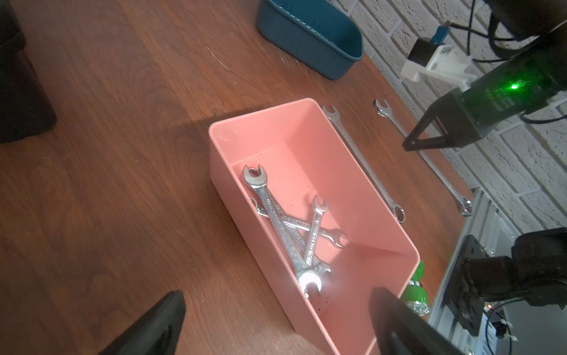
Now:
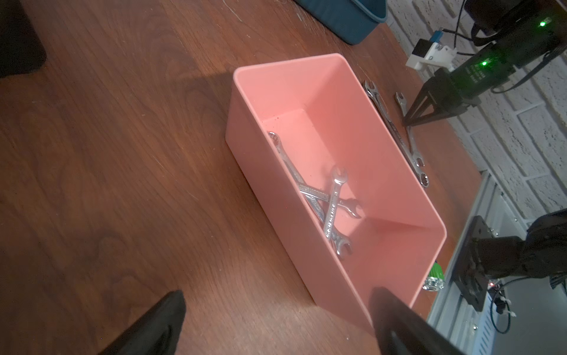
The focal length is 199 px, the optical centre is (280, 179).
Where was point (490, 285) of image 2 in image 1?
[487, 307]
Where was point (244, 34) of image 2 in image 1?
[230, 81]
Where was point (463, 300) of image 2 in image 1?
[457, 324]
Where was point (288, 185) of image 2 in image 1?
[258, 222]
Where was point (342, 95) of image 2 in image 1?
[317, 132]
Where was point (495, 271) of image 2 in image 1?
[490, 294]
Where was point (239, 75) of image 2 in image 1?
[213, 129]
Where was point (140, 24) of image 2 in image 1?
[138, 83]
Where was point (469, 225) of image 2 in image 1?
[461, 245]
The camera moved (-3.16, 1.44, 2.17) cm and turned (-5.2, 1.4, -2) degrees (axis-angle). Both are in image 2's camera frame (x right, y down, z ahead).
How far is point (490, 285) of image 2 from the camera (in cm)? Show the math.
In image 1: (487, 307)
Lens distortion: small, but non-square pixels can throw off triangulation
Depth by eye ≈ 39.3 cm
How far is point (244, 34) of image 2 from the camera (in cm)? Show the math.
In image 1: (230, 81)
Lens distortion: small, but non-square pixels can throw off triangulation
Depth by eye ≈ 29.3 cm
